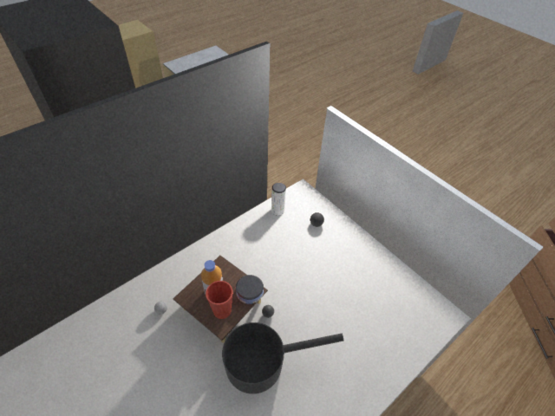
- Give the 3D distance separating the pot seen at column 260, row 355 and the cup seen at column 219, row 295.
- 21.4 cm
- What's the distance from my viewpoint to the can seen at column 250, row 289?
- 117.5 cm
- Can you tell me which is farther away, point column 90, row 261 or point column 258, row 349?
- point column 90, row 261
